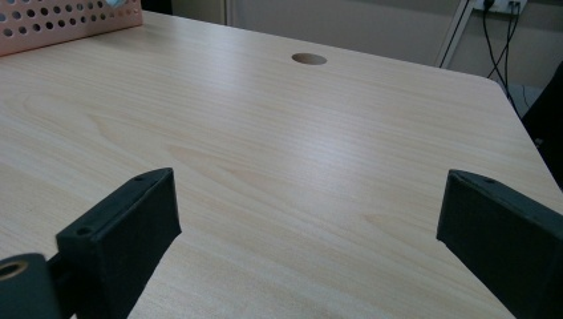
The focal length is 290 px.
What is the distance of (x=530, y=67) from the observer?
127.6 centimetres

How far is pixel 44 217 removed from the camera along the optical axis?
0.507 ft

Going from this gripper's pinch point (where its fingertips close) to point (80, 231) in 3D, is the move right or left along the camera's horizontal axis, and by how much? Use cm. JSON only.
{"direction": "left", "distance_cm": 4.9}

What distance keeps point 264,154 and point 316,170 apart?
4.0 centimetres

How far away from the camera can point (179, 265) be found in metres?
0.140

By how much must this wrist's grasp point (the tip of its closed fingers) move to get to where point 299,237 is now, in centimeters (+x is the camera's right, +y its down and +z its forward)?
(0.1, 3.6, 4.7)

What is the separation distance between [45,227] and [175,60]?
26.1cm

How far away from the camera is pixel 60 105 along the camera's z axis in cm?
24.7

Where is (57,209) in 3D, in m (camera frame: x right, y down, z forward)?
(-0.124, 0.028, 0.160)

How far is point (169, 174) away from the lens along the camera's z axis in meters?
0.083

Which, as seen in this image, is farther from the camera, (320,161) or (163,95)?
(163,95)

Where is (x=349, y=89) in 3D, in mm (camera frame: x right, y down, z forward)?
(79, -80, 329)

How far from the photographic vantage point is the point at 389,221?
17.3cm

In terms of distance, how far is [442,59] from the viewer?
4.598ft

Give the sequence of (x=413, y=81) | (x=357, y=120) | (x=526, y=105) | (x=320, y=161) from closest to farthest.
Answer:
(x=320, y=161) < (x=357, y=120) < (x=413, y=81) < (x=526, y=105)

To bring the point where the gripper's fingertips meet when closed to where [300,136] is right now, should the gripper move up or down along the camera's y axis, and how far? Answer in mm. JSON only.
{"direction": "up", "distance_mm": 26}

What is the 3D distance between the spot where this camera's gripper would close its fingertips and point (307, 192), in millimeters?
77

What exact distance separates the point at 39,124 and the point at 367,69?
1.174 ft

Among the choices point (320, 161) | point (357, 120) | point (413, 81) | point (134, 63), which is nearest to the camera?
point (320, 161)

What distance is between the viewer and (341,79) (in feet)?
1.156

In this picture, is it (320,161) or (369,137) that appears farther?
(369,137)

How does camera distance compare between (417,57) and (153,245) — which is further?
(417,57)

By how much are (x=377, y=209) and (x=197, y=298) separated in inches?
4.54

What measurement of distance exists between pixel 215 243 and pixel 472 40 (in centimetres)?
159.6

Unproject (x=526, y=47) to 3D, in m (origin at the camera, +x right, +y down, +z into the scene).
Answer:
(1.068, -0.488, 1.247)

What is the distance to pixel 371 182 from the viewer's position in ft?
0.657

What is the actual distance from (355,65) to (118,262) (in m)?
0.392
